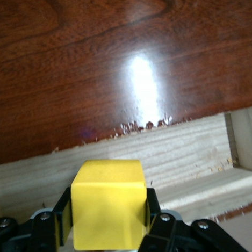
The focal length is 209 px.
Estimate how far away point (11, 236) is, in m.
0.103
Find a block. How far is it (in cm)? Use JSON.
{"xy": [108, 204], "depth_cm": 13.5}
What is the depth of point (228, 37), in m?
0.182
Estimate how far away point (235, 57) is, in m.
0.183
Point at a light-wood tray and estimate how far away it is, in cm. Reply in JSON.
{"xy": [188, 161], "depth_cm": 27.1}
